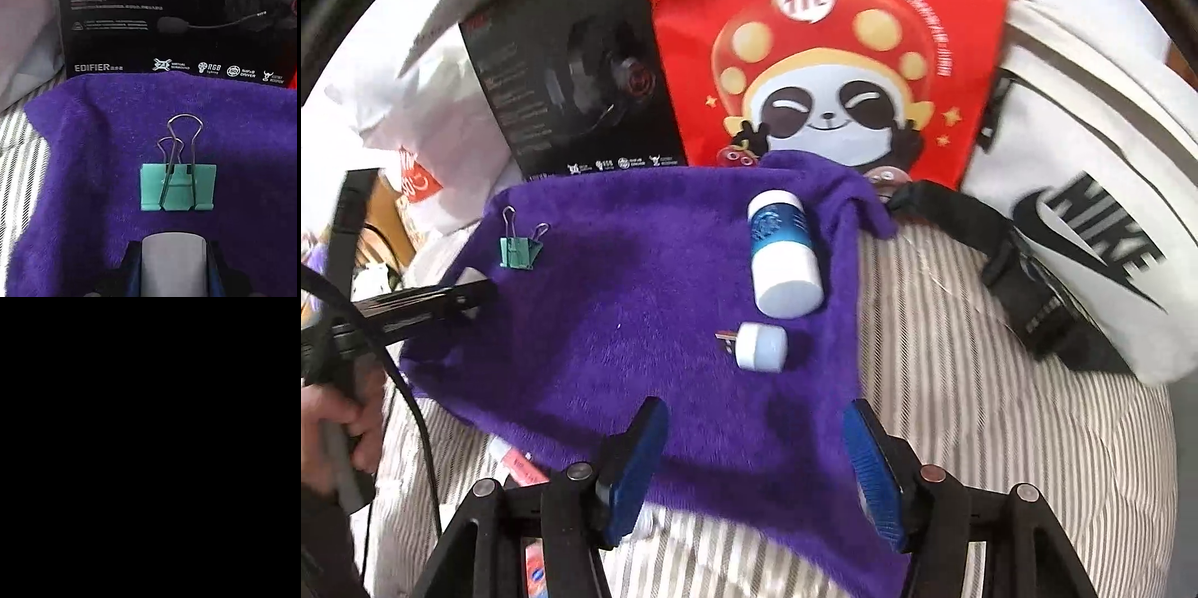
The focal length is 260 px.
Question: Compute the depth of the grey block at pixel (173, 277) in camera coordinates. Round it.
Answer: 0.09 meters

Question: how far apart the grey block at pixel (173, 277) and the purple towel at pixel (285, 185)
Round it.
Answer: 0.11 meters

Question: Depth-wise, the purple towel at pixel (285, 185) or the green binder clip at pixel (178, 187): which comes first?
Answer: the green binder clip

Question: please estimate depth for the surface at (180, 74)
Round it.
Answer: 0.17 meters

